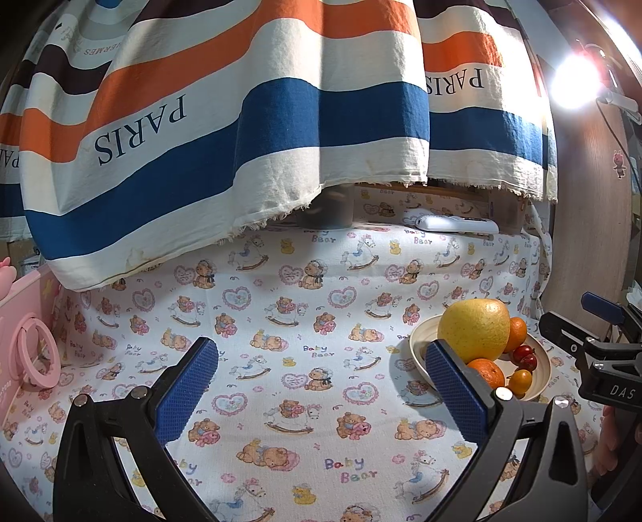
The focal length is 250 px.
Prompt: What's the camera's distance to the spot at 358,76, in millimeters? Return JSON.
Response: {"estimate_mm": 206}

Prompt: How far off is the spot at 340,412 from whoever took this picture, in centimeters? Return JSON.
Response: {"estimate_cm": 20.0}

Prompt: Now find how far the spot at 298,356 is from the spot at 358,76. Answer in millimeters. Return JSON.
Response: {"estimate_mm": 334}

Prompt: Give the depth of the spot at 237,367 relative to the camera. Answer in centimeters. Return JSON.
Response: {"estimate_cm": 26.0}

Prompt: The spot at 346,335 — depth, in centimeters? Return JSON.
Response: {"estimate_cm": 32.7}

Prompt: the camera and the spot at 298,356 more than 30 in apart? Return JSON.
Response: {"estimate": false}

